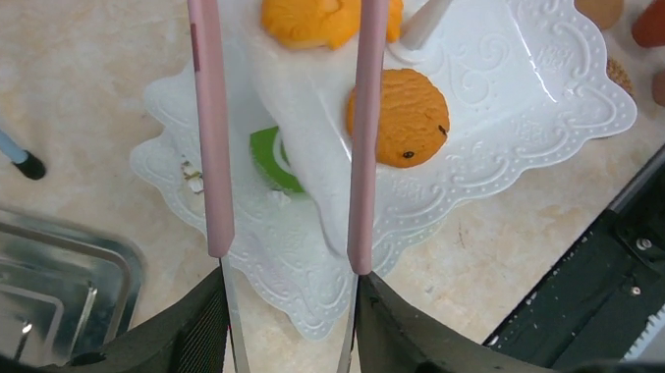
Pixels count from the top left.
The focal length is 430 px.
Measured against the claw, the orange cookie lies right.
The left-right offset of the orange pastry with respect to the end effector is 0.7 centimeters to the right.
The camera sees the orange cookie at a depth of 17.0 centimeters.
